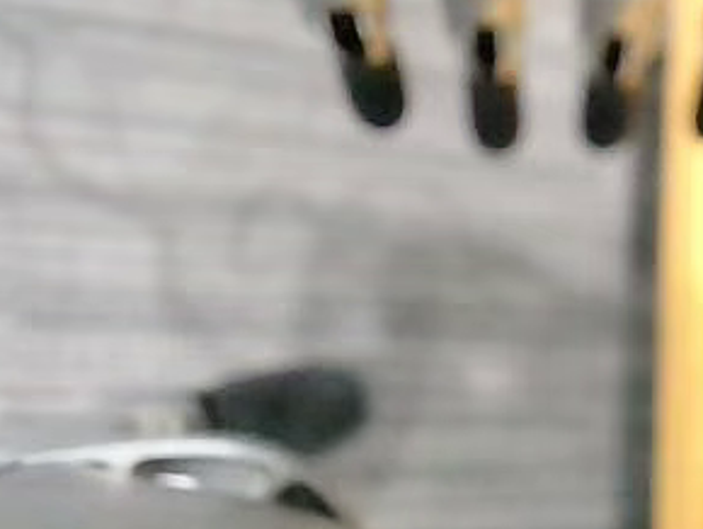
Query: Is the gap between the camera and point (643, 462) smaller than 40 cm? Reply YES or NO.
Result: NO
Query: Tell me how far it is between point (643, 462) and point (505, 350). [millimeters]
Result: ~156 mm
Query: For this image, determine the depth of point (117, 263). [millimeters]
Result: ~568 mm
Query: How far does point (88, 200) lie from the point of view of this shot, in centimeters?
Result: ~57.4 cm
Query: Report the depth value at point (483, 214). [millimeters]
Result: ~603 mm
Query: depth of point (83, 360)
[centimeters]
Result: ~55.7 cm
